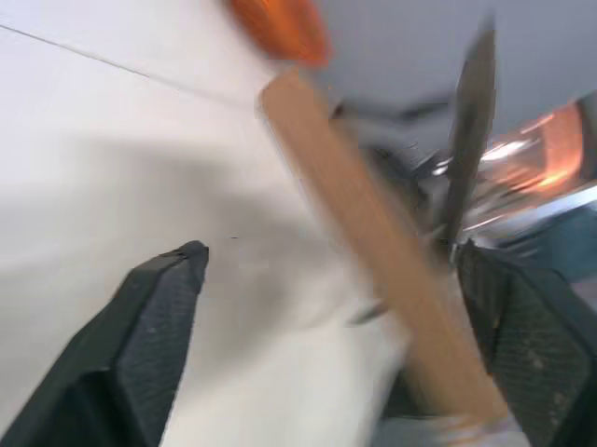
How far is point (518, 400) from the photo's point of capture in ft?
0.237

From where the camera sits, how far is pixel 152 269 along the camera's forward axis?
0.076m

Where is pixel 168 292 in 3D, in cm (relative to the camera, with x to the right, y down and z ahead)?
(-2.7, 1.4, 7.5)

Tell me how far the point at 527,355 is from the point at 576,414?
12 millimetres

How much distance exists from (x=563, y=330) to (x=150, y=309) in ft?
0.234

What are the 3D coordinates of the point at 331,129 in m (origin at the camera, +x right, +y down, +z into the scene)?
(0.013, -0.037, 0.142)

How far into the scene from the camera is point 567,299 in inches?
2.56

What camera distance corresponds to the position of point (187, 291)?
8.7 cm

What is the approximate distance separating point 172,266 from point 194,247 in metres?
0.022

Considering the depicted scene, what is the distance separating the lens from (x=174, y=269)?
0.080m

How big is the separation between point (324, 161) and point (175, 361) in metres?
0.091

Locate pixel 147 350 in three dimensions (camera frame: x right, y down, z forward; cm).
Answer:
(-2.7, 2.2, 6.5)

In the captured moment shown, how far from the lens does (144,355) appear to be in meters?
0.064

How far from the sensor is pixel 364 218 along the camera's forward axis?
0.449 feet

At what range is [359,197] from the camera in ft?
0.451

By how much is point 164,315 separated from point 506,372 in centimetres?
7.1

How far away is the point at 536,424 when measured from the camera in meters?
0.067
